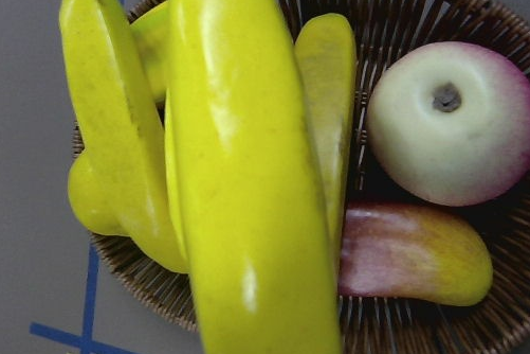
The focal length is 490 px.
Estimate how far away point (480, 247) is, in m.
0.250
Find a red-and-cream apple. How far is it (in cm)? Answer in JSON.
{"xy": [454, 120], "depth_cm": 22.1}
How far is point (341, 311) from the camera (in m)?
0.305
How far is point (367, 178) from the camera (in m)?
0.301
